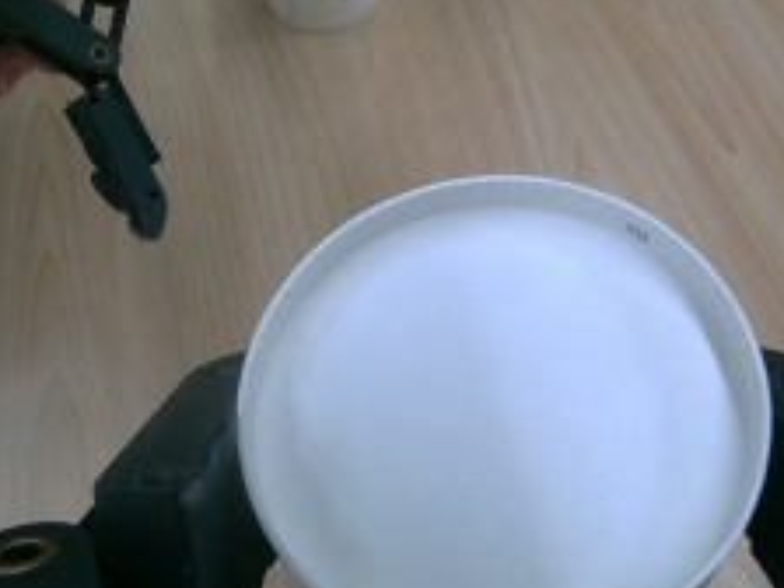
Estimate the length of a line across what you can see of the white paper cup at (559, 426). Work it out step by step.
Actual size ≈ 5.4 cm
Endpoints: (302, 579), (742, 319)
Size in pixels = √((742 − 302)² + (579 − 319)²) = 511 px
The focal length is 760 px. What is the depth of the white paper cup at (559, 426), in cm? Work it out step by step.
Distance = focal length × actual size / size in pixels = 760 × 5.4 / 511 = 8.0 cm
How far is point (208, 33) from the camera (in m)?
0.36
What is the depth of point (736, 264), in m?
0.28
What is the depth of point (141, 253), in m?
0.31
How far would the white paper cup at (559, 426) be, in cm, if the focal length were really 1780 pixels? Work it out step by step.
Distance = focal length × actual size / size in pixels = 1780 × 5.4 / 511 = 18.8 cm
